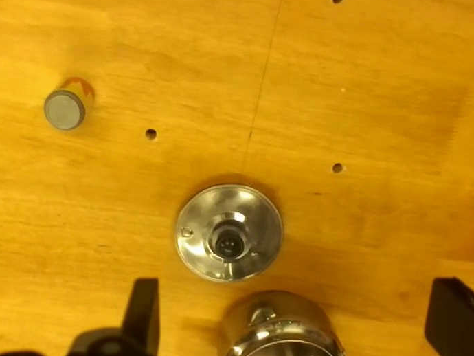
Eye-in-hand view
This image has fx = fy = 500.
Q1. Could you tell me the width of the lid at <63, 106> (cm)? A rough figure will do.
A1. 3 cm.

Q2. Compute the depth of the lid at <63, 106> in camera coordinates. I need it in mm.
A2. 352 mm.

